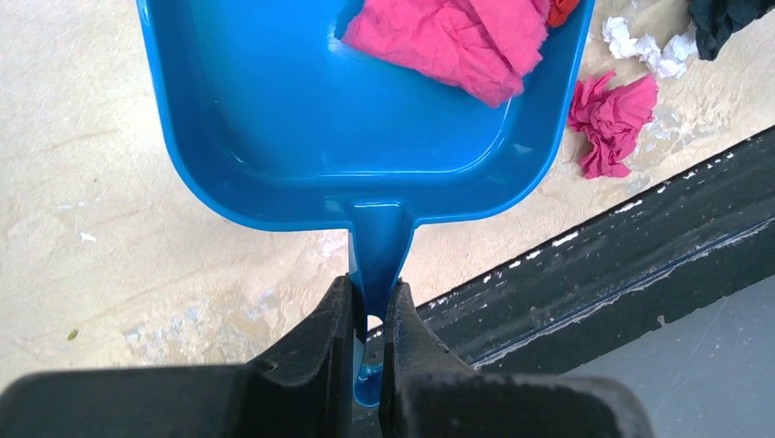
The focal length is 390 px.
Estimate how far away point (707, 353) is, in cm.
31.2
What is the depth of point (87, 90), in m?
0.189
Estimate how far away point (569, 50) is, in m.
0.118
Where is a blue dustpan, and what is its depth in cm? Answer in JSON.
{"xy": [321, 140], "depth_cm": 12.9}
